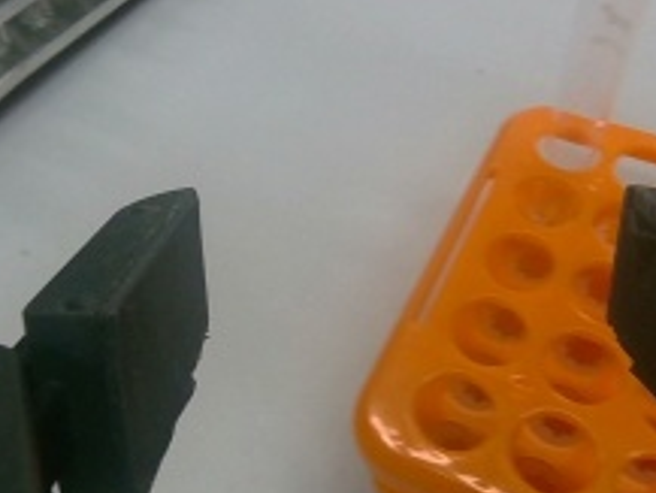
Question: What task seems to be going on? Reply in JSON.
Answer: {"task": "handling a test tube at a rack"}

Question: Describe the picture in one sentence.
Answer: Two dark gripper fingers reach over a pale surface beside an orange rack with rows of round holes, with a clear tube standing at its far end.

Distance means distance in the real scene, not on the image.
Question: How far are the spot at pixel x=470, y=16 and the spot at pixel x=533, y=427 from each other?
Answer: 8.9 in.

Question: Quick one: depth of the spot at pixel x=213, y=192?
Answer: 10.1 in.

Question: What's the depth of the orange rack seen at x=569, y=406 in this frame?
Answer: 5.6 in.

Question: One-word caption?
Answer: Rack

